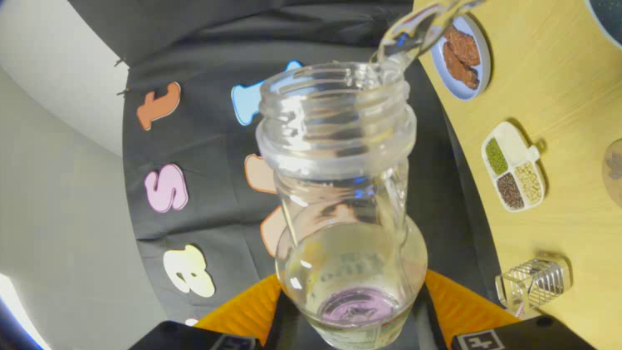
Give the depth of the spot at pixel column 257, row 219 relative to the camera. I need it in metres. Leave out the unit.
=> 0.812
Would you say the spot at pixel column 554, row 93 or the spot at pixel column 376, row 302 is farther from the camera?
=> spot at pixel column 554, row 93
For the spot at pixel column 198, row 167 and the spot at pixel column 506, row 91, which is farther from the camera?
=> spot at pixel column 198, row 167
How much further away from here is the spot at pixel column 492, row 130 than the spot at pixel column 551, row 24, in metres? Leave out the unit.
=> 0.219
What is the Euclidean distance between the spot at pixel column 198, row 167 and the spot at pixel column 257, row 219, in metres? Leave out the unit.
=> 0.316
